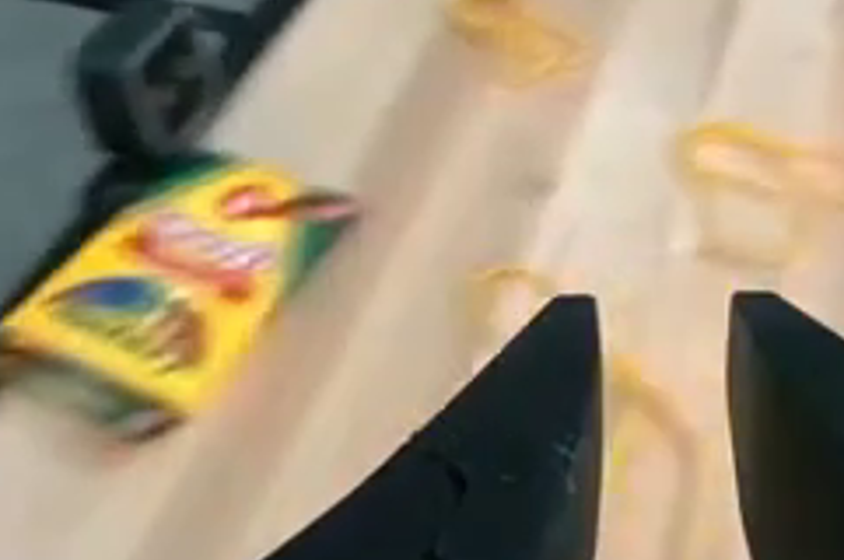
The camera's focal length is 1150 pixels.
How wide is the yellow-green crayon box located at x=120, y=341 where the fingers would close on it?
10.6cm, roughly.
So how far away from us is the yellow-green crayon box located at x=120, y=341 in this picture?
About 35.9cm from the camera.
